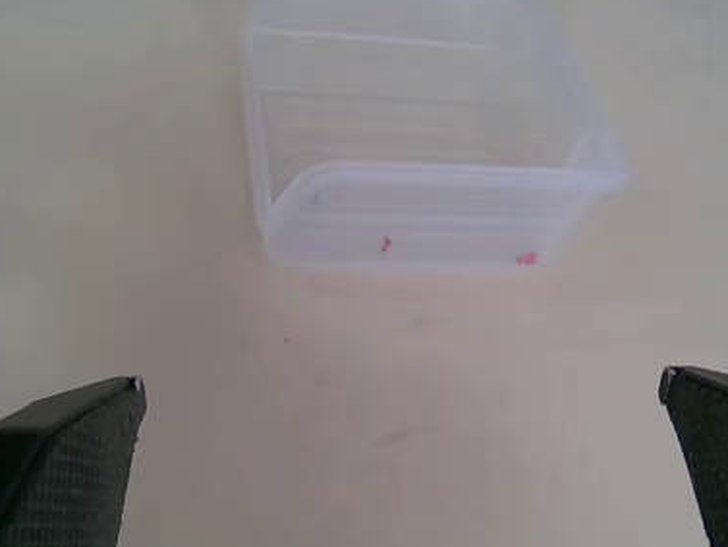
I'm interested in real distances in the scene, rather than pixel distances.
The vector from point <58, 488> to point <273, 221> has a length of 14.4 centimeters.
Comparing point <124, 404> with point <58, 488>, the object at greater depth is point <124, 404>.
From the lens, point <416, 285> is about 22.8 centimeters away.
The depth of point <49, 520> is 6.9 centimeters.
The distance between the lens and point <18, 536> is 6.3 centimeters.
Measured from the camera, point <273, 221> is 21.1 centimeters away.
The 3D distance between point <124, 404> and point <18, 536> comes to 3.3 centimeters.
